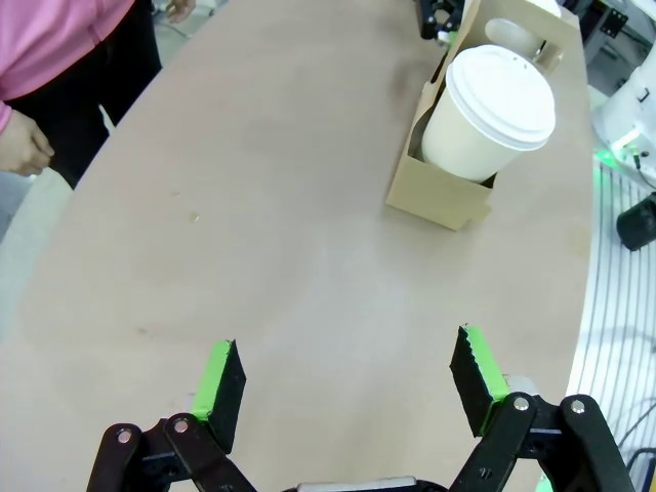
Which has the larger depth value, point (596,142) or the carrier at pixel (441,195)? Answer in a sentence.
It would be point (596,142).
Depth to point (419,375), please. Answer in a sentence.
That's 33.2 centimeters.
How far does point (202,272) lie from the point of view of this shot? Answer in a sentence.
The camera is 35.6 centimeters from point (202,272).
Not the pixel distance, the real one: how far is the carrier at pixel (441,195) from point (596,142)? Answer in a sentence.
I'd say 58.5 centimeters.
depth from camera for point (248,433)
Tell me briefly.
Maybe 30.8 centimeters.
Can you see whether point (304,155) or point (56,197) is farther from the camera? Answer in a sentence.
That would be point (56,197).
